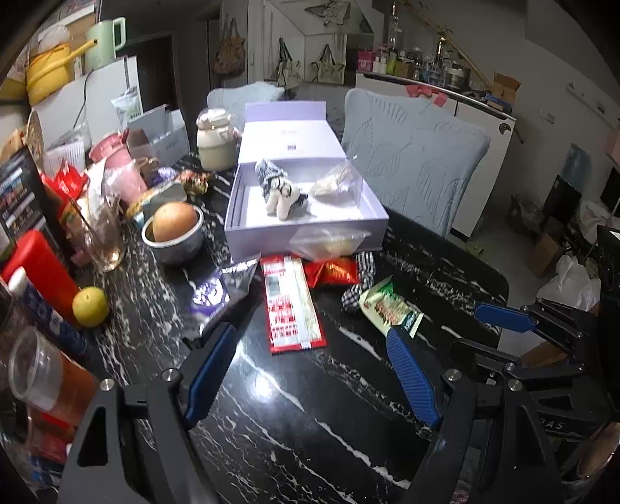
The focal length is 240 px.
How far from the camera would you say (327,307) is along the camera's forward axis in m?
0.28

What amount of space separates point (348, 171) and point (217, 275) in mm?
279

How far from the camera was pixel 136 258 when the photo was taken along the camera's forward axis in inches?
12.79

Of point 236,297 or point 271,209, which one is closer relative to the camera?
point 236,297

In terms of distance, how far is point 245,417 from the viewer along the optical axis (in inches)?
7.05

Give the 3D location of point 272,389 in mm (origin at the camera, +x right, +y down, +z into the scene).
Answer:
(-37, 134, 203)

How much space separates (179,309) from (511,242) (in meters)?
2.38

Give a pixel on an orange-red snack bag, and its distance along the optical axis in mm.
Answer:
[332,271], 280 mm

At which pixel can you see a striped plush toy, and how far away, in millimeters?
(281, 192), 367 millimeters

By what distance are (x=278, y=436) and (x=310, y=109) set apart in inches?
27.53

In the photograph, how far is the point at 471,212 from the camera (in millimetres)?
1396

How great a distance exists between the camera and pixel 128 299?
0.873ft

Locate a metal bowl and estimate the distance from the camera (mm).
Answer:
(175, 244), 277 mm

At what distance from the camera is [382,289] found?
264 mm

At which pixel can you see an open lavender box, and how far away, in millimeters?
(268, 237), 303 millimeters

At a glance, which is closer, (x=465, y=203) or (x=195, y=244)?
(x=195, y=244)

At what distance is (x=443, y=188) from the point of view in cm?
55.7

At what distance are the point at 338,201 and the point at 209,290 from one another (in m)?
0.29

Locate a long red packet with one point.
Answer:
[291, 306]

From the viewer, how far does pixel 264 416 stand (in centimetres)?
18.2

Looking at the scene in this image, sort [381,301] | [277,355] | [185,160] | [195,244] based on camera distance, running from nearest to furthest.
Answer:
1. [277,355]
2. [381,301]
3. [195,244]
4. [185,160]

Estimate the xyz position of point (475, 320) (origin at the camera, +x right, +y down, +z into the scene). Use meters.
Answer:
(0.228, 0.091, 0.259)

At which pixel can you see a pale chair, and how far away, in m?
[411, 155], 0.590 m
